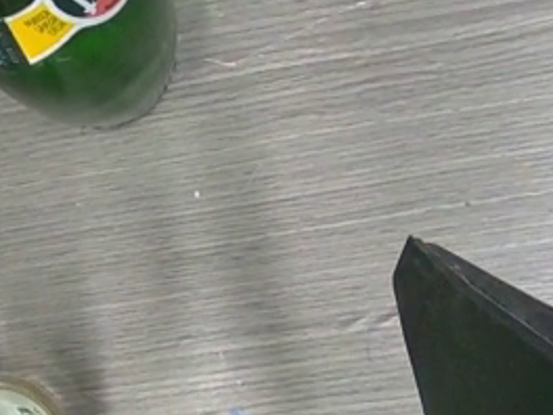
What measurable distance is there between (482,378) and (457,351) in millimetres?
10

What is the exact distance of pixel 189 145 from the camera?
324 mm

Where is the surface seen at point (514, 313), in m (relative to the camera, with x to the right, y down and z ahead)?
(0.030, 0.013, 0.111)

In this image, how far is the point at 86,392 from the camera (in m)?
0.32

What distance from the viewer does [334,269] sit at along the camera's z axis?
0.32 m

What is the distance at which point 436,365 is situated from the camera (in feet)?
0.44

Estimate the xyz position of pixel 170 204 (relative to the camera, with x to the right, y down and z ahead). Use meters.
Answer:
(-0.042, -0.001, 0.322)

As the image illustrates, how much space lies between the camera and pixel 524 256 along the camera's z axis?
12.57 inches

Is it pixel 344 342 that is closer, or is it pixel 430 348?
pixel 430 348

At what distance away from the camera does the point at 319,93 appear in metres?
0.33

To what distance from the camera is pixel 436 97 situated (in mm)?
324

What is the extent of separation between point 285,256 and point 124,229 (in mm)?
64

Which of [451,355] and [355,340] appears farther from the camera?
[355,340]

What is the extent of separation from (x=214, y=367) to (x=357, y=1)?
0.502 ft

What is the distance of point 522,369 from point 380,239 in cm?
21.7

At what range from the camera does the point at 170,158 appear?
32.3cm

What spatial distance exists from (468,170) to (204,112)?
10.3cm

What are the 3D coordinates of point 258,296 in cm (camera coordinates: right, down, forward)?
(-0.8, 3.4, 31.9)

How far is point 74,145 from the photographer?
0.32m

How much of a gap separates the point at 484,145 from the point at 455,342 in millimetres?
209
